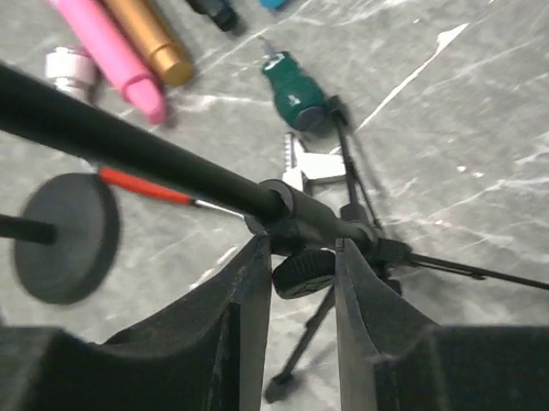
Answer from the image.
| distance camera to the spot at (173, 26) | 42.1cm |
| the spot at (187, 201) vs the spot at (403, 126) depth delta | 5.6cm |
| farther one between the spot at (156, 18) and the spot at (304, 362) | The spot at (156, 18) |
